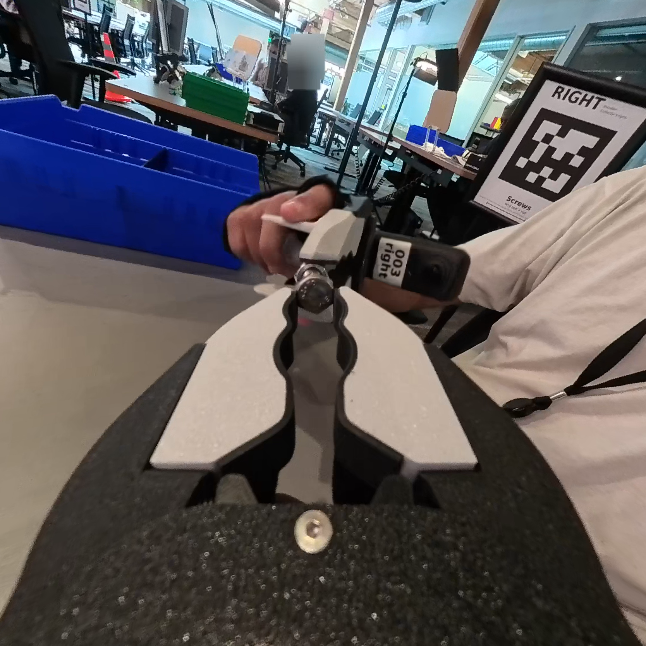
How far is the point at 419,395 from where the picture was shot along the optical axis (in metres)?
0.078

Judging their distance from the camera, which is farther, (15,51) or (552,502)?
(15,51)

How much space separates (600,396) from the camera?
0.310m

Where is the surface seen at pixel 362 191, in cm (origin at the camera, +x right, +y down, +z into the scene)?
(49.8, -164.5, 382.6)

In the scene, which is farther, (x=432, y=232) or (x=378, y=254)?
(x=432, y=232)

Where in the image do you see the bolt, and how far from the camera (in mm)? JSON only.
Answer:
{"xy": [312, 293], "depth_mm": 128}

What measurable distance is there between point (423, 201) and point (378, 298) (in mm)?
4976

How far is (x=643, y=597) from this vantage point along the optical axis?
10.48 inches

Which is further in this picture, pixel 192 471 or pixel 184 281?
pixel 184 281

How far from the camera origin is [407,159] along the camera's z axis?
2.573 m

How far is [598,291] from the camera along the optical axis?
0.331 metres

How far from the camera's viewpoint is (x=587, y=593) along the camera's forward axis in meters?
0.048

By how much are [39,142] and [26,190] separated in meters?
0.058

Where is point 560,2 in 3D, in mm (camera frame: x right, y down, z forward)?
(2781, -3757, 3550)

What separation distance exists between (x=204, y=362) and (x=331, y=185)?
0.173m

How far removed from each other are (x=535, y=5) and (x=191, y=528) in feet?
20.112

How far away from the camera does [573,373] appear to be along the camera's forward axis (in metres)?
0.341

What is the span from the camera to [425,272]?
26.3cm
